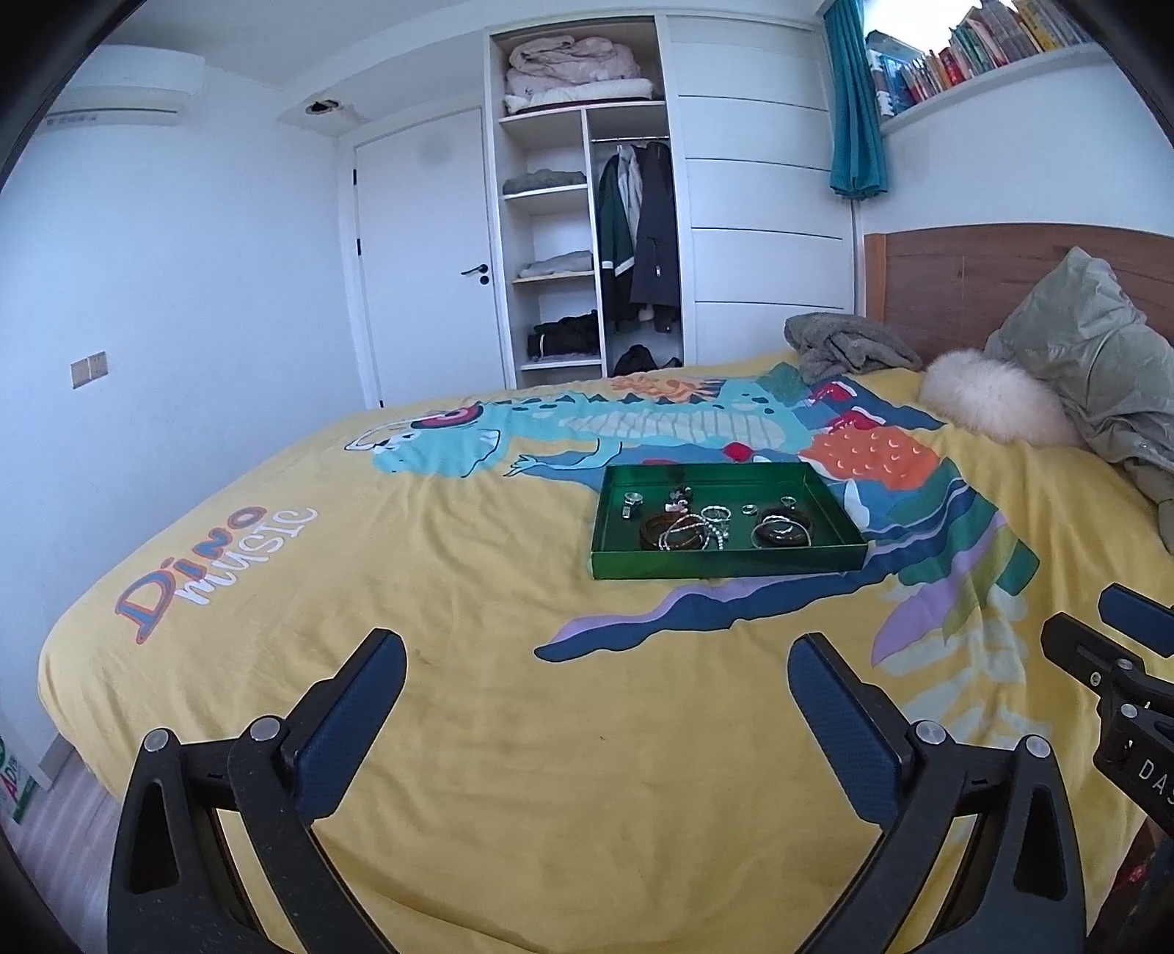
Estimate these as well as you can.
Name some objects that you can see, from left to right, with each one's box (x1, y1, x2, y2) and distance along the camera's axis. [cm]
gray folded cloth: [503, 168, 587, 195], 150.2 cm
gray folded cloth: [518, 250, 594, 278], 173.1 cm
green tray: [591, 462, 867, 579], 58.9 cm
hanging jacket: [597, 155, 635, 324], 163.6 cm
hanging jacket: [630, 142, 681, 309], 159.1 cm
gray folded cloth: [784, 312, 922, 385], 92.6 cm

